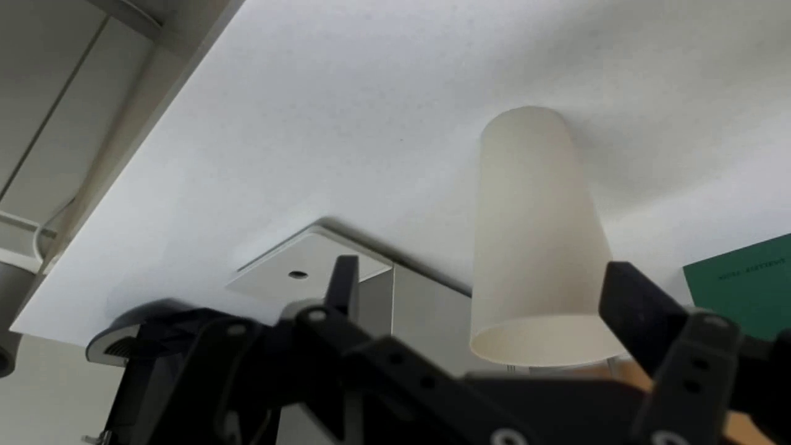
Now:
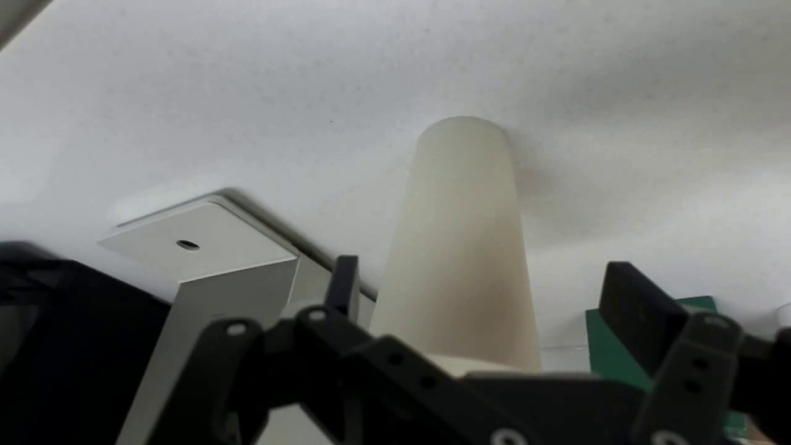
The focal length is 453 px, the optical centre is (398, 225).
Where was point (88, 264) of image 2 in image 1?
[217, 309]
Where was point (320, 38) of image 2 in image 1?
[381, 73]
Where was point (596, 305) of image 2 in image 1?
[692, 261]
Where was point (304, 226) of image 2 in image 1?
[392, 238]
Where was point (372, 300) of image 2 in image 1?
[469, 297]
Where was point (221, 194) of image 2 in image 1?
[319, 224]
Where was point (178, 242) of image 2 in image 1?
[289, 274]
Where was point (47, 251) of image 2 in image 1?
[185, 304]
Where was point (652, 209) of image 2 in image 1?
[723, 151]
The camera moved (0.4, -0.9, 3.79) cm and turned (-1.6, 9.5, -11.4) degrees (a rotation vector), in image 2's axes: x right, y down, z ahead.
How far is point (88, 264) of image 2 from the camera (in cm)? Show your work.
In image 1: (217, 309)
Lens distortion: small
Without the rotation = (217, 309) rotated by (1.6, -9.5, 11.4) degrees = (111, 255)
Disparity in x = 111 - 88 = 23 px
Pixels from centre = 111 - 398 = -287 px
Depth = (focal length × move right - pixels from centre × move ahead) / disparity = (453 × 0.4 - (-287) × 3.79) / 23 = (181.2 - (-1087.73)) / 23 = 1268.93 / 23 = 55.2 cm
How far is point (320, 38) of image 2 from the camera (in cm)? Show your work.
In image 1: (381, 73)
Lens distortion: small
Without the rotation = (381, 73) rotated by (1.6, -9.5, 11.4) degrees = (337, 49)
Disparity in x = 337 - 320 = 17 px
Pixels from centre = 337 - 398 = -61 px
Depth = (focal length × move right - pixels from centre × move ahead) / disparity = (453 × 0.4 - (-61) × 3.79) / 17 = (181.2 - (-231.19)) / 17 = 412.39 / 17 = 24.3 cm
